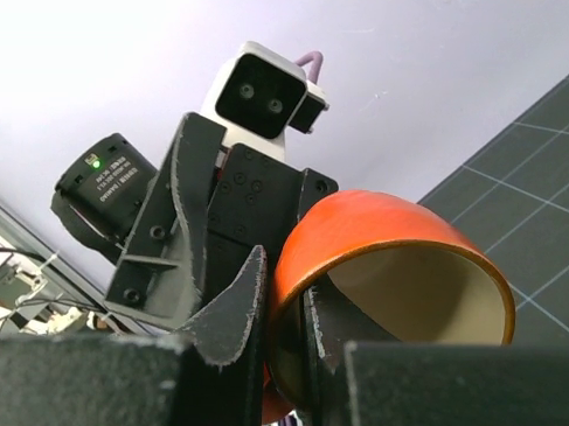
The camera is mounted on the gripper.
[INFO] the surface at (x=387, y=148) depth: 775mm.
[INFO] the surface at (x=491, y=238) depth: 566mm.
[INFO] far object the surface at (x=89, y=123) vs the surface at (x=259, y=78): The surface at (x=89, y=123).
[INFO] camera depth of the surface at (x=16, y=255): 741mm.
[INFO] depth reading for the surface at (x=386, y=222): 112mm.
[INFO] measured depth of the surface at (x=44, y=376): 33mm.
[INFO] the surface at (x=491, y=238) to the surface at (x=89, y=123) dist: 604mm.
